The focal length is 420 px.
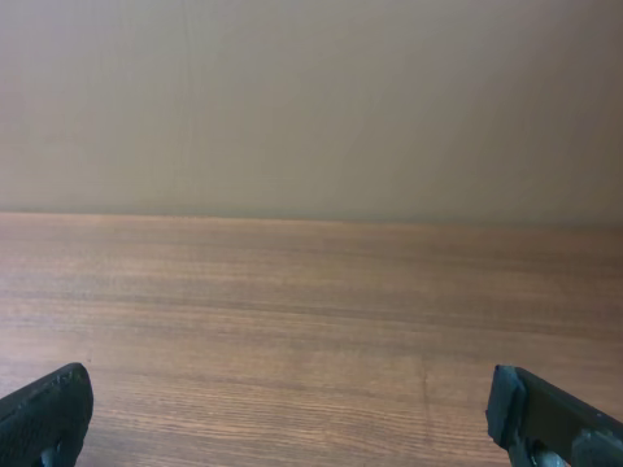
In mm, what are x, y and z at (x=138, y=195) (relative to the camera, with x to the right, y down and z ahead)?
(-272, -60, 649)

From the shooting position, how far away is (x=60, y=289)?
462 mm

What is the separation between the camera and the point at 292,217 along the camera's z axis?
0.644 metres

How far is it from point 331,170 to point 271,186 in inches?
3.61

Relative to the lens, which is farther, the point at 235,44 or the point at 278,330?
the point at 235,44

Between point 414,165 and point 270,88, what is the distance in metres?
0.225

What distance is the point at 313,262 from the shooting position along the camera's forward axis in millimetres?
518

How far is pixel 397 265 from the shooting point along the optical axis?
51.0 cm

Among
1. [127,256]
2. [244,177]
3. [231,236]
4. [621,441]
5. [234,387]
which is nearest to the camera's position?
[621,441]

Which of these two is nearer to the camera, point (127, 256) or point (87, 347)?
point (87, 347)

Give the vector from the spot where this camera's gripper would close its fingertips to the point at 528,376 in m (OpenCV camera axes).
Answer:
(0.048, -0.005, -0.008)

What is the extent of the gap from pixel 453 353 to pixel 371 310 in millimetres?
89

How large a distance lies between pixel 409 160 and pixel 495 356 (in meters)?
0.305

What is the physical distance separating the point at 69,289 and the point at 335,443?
34.5 centimetres

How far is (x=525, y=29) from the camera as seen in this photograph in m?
0.509

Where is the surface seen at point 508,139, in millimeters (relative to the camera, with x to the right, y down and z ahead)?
(262, -126, 568)

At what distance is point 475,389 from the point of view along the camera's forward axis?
335mm

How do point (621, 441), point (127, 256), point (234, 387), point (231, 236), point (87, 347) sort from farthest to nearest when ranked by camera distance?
point (231, 236) > point (127, 256) > point (87, 347) > point (234, 387) > point (621, 441)

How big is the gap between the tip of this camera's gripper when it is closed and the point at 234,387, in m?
0.265

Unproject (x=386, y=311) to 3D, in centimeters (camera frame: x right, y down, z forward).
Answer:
(7.5, 7.9, 42.7)

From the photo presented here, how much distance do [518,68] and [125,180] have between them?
57.1cm

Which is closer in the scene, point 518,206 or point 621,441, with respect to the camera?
point 621,441

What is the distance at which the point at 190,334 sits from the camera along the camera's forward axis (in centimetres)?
39.5

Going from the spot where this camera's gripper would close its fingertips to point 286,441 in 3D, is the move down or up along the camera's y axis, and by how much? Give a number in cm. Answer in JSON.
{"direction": "down", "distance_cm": 11.1}

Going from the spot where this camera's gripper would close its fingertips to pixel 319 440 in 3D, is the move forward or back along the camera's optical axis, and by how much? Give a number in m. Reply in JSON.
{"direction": "forward", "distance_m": 0.199}

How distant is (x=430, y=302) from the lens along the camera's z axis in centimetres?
44.1

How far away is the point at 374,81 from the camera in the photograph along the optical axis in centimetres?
54.9
